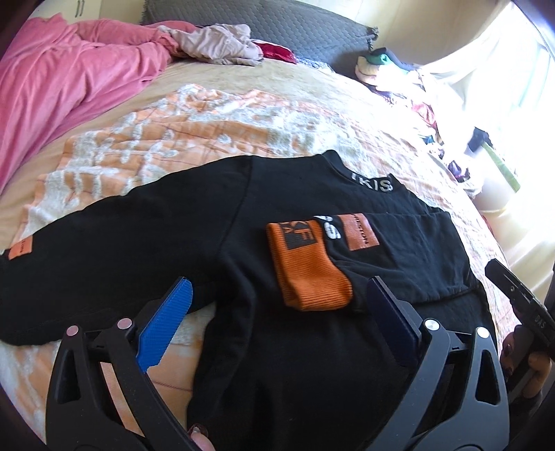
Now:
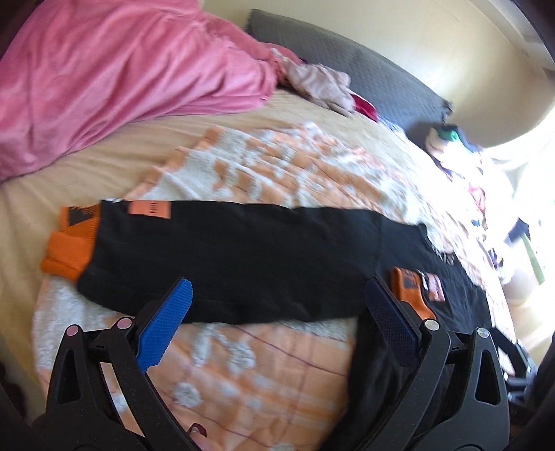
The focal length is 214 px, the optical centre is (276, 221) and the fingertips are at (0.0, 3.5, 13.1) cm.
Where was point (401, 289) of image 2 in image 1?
[282, 252]
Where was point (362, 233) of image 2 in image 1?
[214, 191]
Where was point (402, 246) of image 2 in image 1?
[292, 189]
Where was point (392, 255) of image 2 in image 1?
[268, 208]
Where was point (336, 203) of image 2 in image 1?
[192, 164]
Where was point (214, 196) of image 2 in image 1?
[66, 211]
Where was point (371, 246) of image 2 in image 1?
[229, 205]
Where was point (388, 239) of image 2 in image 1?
[263, 186]
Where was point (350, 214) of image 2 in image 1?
[199, 171]
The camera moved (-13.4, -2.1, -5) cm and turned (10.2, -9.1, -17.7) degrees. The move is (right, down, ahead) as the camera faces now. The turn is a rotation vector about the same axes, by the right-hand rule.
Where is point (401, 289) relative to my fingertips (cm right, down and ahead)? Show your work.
In image 1: (282, 252)
Lens distortion: too large to triangulate
Estimated depth ≈ 22.0 cm
Right of the camera ≈ 15.2 cm
Down from the camera ≈ 8.3 cm
From the fingertips = (right, down, depth) − fingertips = (15.2, 8.3, 22.0) − (0.0, 3.5, 13.1) = (15.2, 4.8, 8.9) cm
If I closed now, would that point be between the fingertips? no
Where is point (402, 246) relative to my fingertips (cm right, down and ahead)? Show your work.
In image 1: (292, 189)
Lens distortion: too large to triangulate
Estimated depth ≈ 28.4 cm
Right of the camera ≈ 19.2 cm
Down from the camera ≈ 3.9 cm
From the fingertips = (right, down, depth) − fingertips = (19.2, 3.9, 28.4) − (0.0, 3.5, 13.1) = (19.2, 0.4, 15.3) cm
If I closed now, would that point be between the fingertips? no
